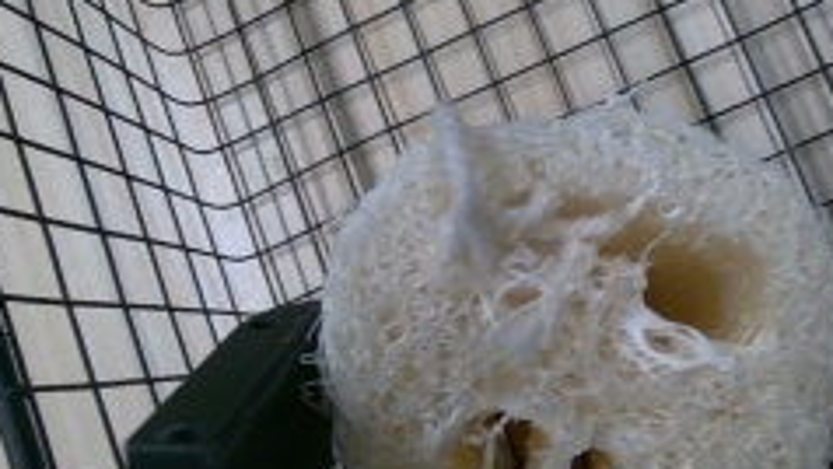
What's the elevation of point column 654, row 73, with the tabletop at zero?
0.0 centimetres

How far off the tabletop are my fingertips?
5.3 centimetres

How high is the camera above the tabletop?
16.5 centimetres

